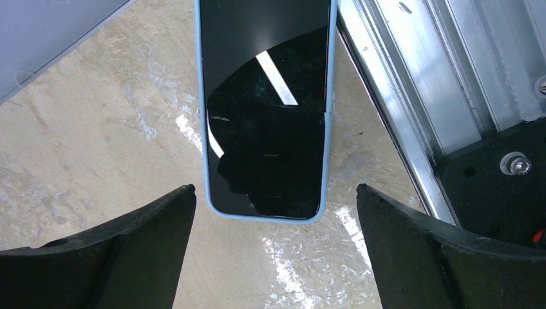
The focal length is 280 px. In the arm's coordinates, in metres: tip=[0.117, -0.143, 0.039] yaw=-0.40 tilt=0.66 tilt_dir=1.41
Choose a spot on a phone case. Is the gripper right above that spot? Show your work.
Phone case: at (281, 220)
Going straight down, the gripper lands at: (281, 195)
Error right in the picture ≈ 0.000 m
Error up in the picture ≈ -0.016 m
Picture right, in the arm's axes = (cos(yaw), sin(yaw)) = (cos(-0.40), sin(-0.40)) = (0.921, -0.389)
Picture up, in the arm's axes = (-sin(yaw), cos(yaw)) = (0.389, 0.921)
Move = error right × picture right + error up × picture up = 0.000 × (0.921, -0.389) + (-0.016) × (0.389, 0.921) = (-0.006, -0.015) m
New position = tip + move = (0.117, -0.143) + (-0.006, -0.015) = (0.111, -0.158) m
Length of the move = √((-0.006)² + (-0.015)²) = 0.016 m
Lined up (within 0.02 m)? 0.016 < 0.02, so yes
